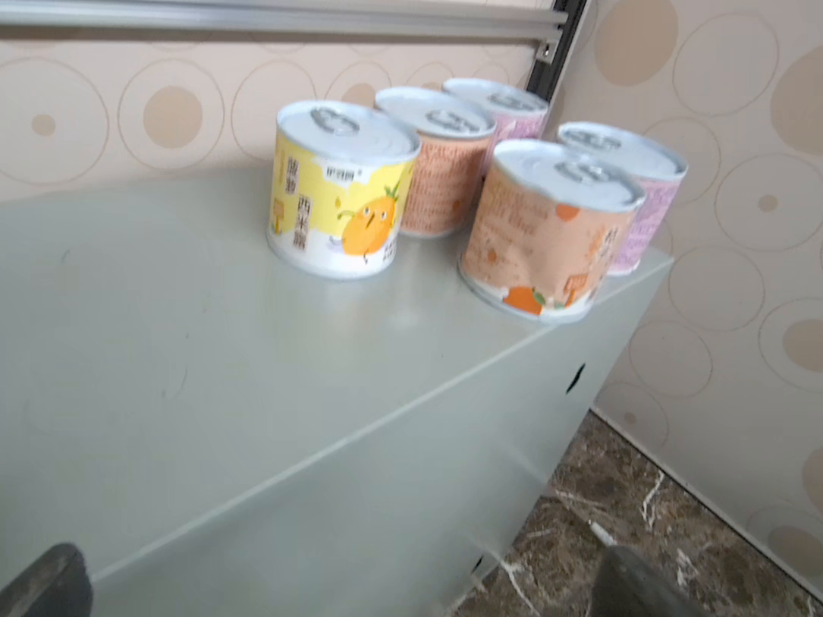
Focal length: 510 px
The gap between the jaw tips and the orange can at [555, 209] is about 7 inches.
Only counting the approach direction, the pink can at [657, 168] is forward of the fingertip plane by 9 inches.
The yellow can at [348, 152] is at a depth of 9 inches.
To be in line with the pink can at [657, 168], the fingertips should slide 7 inches to the right.
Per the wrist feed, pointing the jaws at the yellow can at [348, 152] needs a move up.
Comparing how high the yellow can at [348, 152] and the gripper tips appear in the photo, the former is higher.
